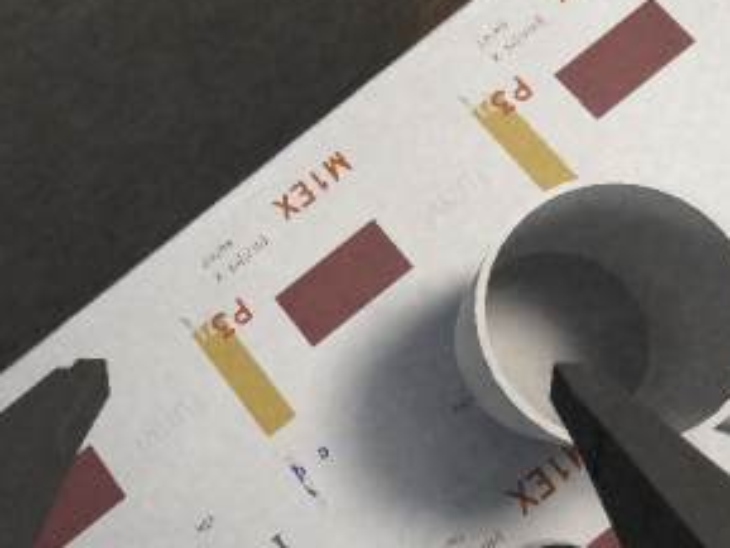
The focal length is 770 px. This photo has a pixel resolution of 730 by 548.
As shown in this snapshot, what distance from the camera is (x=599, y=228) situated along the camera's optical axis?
31.5 cm

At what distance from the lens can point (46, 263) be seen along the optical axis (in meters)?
0.905

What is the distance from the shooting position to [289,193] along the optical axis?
382 mm

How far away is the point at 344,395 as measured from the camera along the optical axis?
36.3 cm

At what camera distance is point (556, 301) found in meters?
0.362

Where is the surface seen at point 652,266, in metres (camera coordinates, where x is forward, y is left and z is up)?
(0.320, -0.116, 0.003)

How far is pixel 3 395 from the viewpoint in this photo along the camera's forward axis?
1.218ft

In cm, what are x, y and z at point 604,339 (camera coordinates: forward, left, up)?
(35.8, -10.8, -3.0)

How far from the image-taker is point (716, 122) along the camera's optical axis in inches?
14.84

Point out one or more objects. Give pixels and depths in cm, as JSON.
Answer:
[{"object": "mug", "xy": [622, 311], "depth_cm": 35.9}]

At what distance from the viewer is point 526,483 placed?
35.2cm
